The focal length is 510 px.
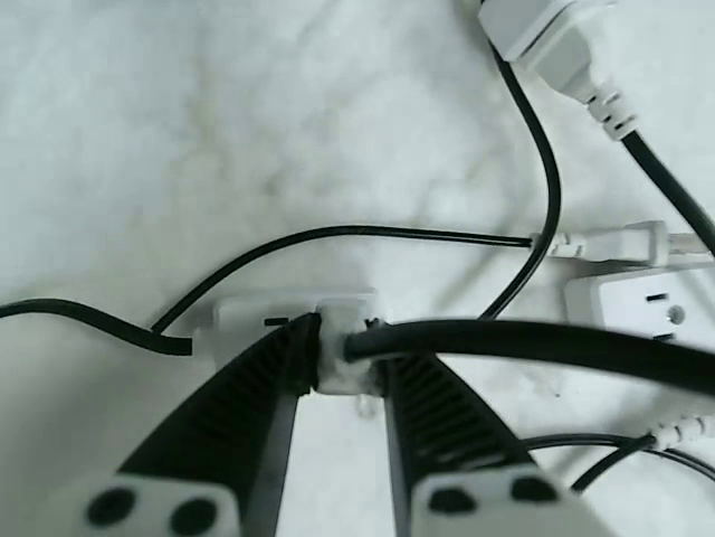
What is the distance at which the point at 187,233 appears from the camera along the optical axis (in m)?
0.168

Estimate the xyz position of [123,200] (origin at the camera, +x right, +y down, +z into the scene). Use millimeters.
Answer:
(-75, -20, 168)

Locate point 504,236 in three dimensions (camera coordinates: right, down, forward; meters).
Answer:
(0.053, -0.009, 0.175)

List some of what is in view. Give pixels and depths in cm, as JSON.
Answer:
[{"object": "white outlet block", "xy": [263, 312], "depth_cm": 15.1}, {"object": "white two-prong plug", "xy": [341, 356], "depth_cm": 12.4}]

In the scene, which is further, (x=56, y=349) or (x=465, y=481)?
(x=56, y=349)

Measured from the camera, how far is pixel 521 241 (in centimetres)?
17.0

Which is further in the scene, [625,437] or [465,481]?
[625,437]

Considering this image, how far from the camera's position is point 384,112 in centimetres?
18.0

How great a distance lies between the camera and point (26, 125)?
0.170 metres

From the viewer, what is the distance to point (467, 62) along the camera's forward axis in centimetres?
18.3

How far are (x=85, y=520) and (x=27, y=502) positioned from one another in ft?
0.358

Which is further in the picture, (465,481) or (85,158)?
(85,158)

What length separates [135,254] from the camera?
0.544 ft

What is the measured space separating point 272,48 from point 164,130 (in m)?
0.048

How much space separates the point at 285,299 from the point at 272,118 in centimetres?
6.5

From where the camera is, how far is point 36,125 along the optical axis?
0.558 feet

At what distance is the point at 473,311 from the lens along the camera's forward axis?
0.562 ft

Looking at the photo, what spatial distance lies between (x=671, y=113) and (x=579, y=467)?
12.8cm
